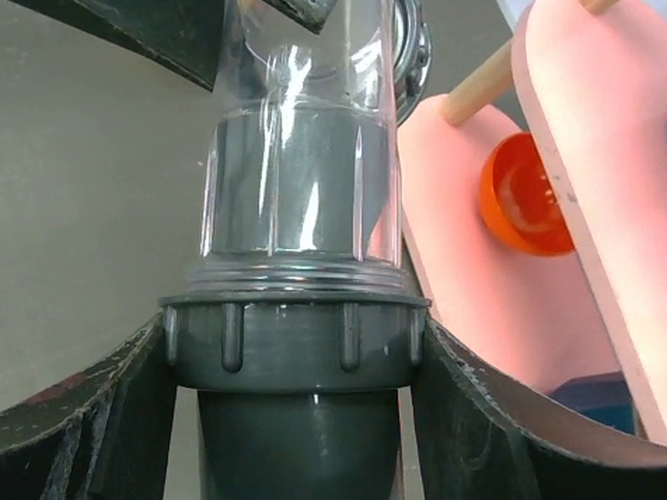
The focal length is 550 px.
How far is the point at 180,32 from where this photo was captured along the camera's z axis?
0.154 metres

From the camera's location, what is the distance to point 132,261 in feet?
1.332

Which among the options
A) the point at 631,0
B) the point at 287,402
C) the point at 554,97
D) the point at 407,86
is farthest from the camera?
the point at 631,0

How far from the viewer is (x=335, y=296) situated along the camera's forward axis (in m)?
0.113

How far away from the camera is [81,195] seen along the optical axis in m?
0.405

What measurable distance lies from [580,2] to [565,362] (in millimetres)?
302

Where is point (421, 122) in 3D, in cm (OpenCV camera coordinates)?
(8.2, -12.0, 52.1)

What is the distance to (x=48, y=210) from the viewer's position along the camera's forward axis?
1.286ft

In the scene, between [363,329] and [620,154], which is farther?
[620,154]

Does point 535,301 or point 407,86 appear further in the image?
point 535,301

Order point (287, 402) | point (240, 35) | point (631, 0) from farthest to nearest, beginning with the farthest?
point (631, 0)
point (240, 35)
point (287, 402)

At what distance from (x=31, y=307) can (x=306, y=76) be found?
325 mm

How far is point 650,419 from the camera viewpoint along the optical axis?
1.047 ft

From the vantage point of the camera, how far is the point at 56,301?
0.378 m

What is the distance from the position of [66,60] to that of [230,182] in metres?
0.381

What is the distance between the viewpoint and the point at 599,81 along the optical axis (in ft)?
1.219

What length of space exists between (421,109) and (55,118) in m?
0.319

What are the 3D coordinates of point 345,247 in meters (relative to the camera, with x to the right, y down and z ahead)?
(0.003, -0.001, 0.122)

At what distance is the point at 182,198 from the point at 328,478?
0.356 m

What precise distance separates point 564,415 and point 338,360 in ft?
0.143

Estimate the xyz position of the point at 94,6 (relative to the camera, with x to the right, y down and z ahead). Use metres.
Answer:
(-0.063, -0.065, 0.143)

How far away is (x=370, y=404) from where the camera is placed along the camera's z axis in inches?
4.70

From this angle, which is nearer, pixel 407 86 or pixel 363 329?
pixel 363 329
